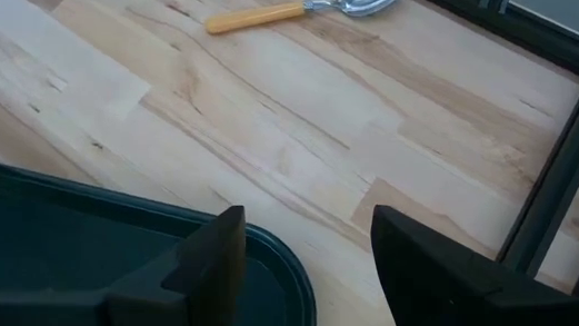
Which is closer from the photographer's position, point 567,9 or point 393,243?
point 393,243

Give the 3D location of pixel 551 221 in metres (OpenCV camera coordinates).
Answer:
(0.193, 0.043, 0.272)

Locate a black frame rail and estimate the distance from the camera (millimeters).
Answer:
(549, 198), 280 millimeters

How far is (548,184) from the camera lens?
284 mm

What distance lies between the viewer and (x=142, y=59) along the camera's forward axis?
0.34m

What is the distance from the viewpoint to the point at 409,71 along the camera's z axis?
33.3cm

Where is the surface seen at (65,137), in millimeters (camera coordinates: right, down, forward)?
(-204, -23, 316)

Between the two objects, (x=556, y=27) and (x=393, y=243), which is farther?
(x=556, y=27)

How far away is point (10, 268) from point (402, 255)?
0.32 meters

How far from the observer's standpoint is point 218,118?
0.32 meters

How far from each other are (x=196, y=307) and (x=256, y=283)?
0.727 ft

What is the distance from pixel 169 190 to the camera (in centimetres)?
30.0

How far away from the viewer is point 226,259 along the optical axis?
79 mm

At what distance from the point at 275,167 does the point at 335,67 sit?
0.367ft

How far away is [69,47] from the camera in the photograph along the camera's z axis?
0.35 m

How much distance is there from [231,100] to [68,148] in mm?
153

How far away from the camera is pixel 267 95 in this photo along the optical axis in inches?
12.90

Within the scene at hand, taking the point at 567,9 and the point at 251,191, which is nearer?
the point at 251,191
